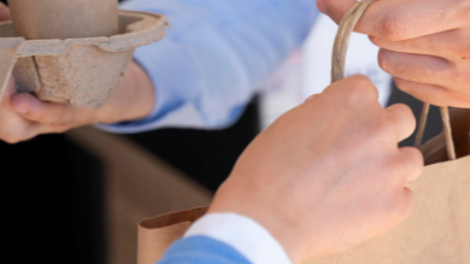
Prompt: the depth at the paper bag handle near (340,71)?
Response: about 619mm

